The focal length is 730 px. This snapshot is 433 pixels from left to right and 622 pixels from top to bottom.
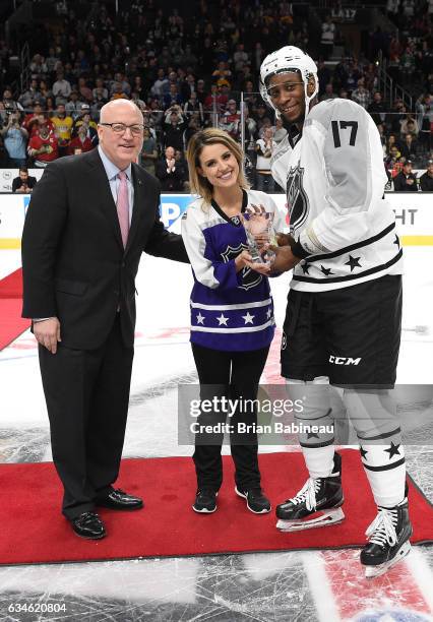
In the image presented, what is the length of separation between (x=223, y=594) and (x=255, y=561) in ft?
0.75

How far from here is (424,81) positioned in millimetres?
16500

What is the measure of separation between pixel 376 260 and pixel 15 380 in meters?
2.95

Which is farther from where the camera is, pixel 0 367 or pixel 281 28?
pixel 281 28

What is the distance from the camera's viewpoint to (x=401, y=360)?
5.07 metres

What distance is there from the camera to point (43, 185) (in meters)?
2.61

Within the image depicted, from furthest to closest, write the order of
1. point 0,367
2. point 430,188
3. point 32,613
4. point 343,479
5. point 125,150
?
point 430,188
point 0,367
point 343,479
point 125,150
point 32,613

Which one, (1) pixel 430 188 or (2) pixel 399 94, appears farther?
(2) pixel 399 94

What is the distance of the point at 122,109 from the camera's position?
2.63m

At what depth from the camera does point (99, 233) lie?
2.68 metres

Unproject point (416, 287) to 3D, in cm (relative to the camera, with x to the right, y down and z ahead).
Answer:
(205, -25, 749)

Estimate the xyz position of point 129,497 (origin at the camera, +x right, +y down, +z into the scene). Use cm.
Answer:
(-35, 76, 298)

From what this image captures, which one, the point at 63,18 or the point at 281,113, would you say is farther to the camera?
the point at 63,18

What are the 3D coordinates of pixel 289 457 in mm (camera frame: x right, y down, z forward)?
(341, 689, 3422)

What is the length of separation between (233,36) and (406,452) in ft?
49.4

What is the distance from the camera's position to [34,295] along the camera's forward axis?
2635 millimetres

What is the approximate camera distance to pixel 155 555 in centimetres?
258

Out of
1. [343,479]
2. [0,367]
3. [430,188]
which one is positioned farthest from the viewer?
[430,188]

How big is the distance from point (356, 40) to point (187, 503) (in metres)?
19.0

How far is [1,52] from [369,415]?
15778 mm

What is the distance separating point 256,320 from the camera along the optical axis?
280 cm

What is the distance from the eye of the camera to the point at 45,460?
3447 mm

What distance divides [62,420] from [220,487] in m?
0.72
